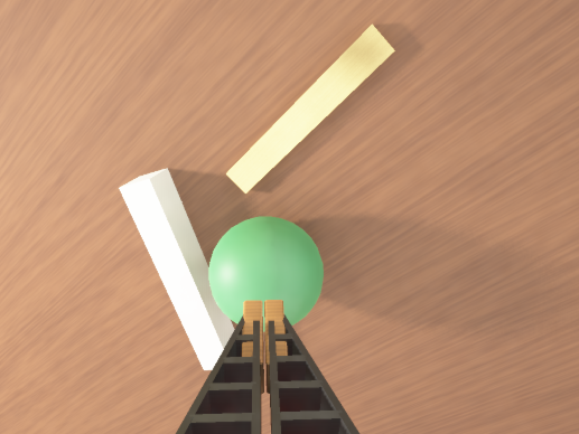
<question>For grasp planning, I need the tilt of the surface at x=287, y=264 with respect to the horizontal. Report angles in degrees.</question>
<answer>About 50 deg</answer>
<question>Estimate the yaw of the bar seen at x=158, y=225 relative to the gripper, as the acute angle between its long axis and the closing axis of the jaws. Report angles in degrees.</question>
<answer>About 73 deg</answer>
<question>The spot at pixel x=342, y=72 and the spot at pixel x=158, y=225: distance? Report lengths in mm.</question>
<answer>About 138 millimetres</answer>
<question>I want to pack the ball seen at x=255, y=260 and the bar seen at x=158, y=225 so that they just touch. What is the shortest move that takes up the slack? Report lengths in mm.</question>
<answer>About 20 millimetres</answer>
